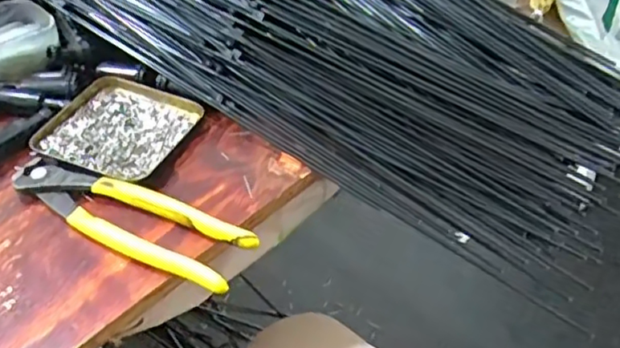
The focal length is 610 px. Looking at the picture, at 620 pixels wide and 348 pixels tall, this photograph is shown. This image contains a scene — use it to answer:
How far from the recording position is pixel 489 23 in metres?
0.500

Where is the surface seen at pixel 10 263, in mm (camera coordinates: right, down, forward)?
(-182, 54, 369)

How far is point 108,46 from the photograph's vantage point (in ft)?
1.598

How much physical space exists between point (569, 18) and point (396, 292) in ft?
2.199

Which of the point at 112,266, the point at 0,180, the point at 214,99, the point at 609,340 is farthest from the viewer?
the point at 609,340

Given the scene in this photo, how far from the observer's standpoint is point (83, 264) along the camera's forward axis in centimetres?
37.2

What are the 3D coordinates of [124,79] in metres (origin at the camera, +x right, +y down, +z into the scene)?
(-0.147, -0.075, 0.482)

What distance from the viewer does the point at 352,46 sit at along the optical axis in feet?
1.584

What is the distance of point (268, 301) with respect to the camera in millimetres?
1193

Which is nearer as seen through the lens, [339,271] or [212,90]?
[212,90]

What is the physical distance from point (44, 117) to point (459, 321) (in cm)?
92.6

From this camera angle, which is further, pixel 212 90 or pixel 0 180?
pixel 212 90

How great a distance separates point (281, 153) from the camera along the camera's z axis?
452mm

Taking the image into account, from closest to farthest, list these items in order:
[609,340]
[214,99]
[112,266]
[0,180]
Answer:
1. [112,266]
2. [0,180]
3. [214,99]
4. [609,340]

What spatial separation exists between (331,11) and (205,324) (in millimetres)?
794

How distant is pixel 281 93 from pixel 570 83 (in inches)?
8.92

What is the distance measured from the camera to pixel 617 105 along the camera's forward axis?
0.476 metres

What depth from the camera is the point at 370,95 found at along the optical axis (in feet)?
1.576

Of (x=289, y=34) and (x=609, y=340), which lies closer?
(x=289, y=34)

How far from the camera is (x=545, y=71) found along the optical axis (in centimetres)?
49.0

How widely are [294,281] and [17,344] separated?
90.2 cm

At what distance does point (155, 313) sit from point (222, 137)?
13.8cm

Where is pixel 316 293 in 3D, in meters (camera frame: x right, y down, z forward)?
(0.012, 0.235, 1.191)
